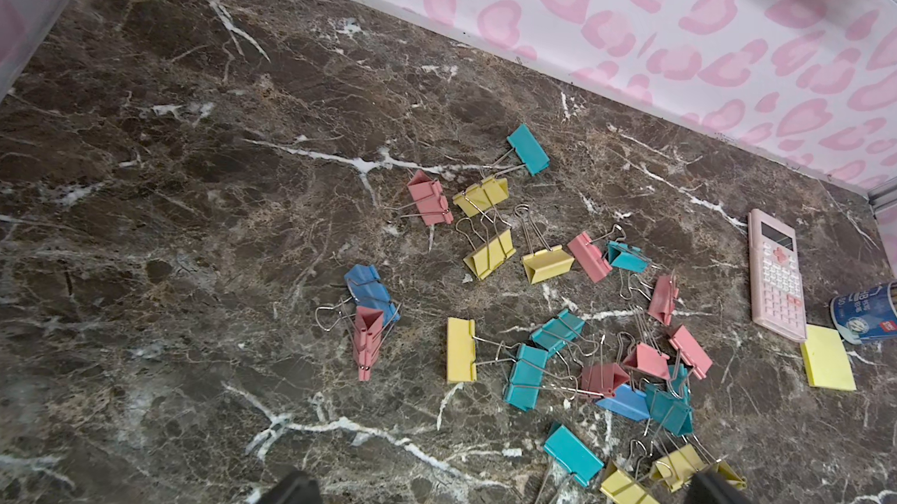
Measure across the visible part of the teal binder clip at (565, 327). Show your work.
True size ≈ 5.0 cm
Opposite edges: (540, 346), (579, 317)
Apparent size = √((579 - 540)² + (346 - 317)²) = 49 px
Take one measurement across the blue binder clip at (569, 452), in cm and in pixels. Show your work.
True size ≈ 5.3 cm
Opposite edges: (551, 434), (595, 477)
Apparent size = √((595 - 551)² + (477 - 434)²) = 62 px
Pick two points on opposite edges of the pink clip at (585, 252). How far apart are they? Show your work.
True size ≈ 5.1 cm
Opposite edges: (575, 238), (605, 277)
Apparent size = √((605 - 575)² + (277 - 238)²) = 49 px
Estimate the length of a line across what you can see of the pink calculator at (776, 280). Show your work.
True size ≈ 16.3 cm
Opposite edges: (773, 218), (779, 333)
Apparent size = √((779 - 773)² + (333 - 218)²) = 115 px
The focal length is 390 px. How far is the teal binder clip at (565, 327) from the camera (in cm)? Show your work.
Distance from the camera = focal length · true size / apparent size = 390 · 5.0 / 49 = 39.8 cm
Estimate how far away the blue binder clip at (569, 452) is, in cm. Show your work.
Distance from the camera = focal length · true size / apparent size = 390 · 5.3 / 62 = 33.3 cm
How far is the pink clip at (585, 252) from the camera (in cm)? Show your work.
Distance from the camera = focal length · true size / apparent size = 390 · 5.1 / 49 = 40.6 cm
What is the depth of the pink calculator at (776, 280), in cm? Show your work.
Distance from the camera = focal length · true size / apparent size = 390 · 16.3 / 115 = 55.3 cm
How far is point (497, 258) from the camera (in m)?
0.387
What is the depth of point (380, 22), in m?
0.447
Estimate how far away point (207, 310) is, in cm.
29.5
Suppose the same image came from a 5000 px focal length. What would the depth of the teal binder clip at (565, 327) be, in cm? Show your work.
Distance from the camera = focal length · true size / apparent size = 5000 · 5.0 / 49 = 510.2 cm
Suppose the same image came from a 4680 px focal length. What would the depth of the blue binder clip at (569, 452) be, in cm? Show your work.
Distance from the camera = focal length · true size / apparent size = 4680 · 5.3 / 62 = 400.1 cm
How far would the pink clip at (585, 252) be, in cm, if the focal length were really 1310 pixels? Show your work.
Distance from the camera = focal length · true size / apparent size = 1310 · 5.1 / 49 = 136.3 cm
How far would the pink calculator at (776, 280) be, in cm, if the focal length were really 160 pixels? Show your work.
Distance from the camera = focal length · true size / apparent size = 160 · 16.3 / 115 = 22.7 cm
